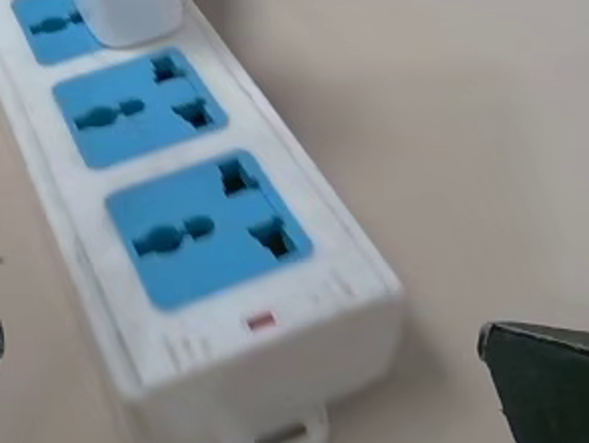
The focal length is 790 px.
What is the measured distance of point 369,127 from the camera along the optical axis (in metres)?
0.221

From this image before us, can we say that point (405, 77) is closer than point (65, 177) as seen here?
No

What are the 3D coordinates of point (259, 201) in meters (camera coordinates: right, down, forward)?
(-0.007, -0.004, 0.162)

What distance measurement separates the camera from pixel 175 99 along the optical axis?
0.183 meters

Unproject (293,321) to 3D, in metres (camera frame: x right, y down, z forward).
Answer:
(0.000, 0.018, 0.143)

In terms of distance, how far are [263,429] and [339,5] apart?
0.486 feet

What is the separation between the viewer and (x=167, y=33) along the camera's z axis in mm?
198

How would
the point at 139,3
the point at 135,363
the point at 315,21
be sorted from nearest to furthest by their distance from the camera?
the point at 135,363 → the point at 139,3 → the point at 315,21

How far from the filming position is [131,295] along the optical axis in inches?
5.76

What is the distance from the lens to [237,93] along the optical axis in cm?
18.5

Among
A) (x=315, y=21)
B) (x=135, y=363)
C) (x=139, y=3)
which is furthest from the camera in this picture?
(x=315, y=21)

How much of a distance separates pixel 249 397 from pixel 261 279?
0.073 ft

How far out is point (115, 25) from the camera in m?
0.189

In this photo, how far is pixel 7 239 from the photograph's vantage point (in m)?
0.195

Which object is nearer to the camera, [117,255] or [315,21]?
[117,255]

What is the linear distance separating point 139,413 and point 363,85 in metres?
0.128

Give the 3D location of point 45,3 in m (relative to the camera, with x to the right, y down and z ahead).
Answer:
(-0.066, -0.058, 0.207)

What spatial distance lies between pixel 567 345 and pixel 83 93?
13.2 centimetres

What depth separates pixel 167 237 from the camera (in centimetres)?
15.9

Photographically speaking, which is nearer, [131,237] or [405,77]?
[131,237]

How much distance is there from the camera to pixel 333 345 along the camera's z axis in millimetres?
150
